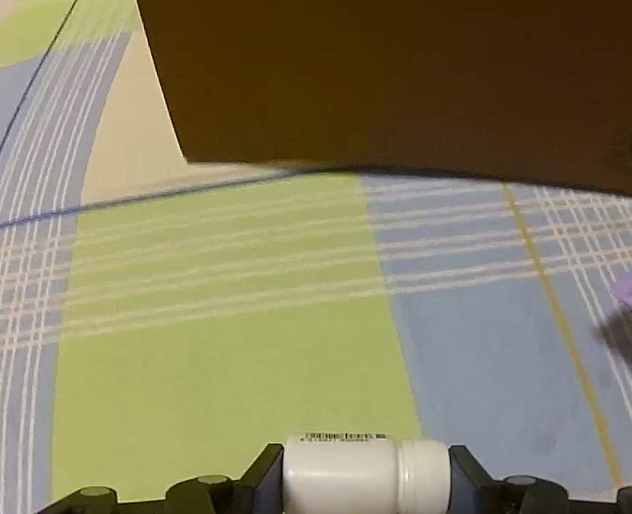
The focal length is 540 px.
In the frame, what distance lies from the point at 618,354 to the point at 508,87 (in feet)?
0.399

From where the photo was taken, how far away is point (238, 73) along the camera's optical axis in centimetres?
22.0

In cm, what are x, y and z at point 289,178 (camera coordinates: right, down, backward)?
(-1.3, -3.9, -26.4)

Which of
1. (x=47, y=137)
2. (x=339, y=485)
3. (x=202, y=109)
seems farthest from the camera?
(x=47, y=137)

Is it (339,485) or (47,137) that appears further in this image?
(47,137)

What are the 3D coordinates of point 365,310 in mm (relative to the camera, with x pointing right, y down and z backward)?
(20, 22, -218)

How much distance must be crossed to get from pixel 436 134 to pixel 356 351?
0.105 m

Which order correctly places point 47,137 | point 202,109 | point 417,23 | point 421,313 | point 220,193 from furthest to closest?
point 47,137 → point 220,193 → point 202,109 → point 421,313 → point 417,23

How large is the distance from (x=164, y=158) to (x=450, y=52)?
0.156m

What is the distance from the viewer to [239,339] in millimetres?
214

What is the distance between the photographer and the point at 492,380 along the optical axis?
0.640ft

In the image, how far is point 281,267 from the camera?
9.19 inches

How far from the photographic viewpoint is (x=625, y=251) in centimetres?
22.7

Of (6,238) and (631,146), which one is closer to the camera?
(631,146)

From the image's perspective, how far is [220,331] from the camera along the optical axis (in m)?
0.216

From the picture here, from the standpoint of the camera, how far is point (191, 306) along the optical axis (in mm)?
225

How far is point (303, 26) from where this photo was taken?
0.197 metres

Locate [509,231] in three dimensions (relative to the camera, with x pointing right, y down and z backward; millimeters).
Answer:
(89, -13, -237)

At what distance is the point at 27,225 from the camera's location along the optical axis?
10.21 inches

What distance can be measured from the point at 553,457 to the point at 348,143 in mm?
163

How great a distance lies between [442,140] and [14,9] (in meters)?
0.433

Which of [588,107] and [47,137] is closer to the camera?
[588,107]

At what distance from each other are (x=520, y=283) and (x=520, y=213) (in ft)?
0.133
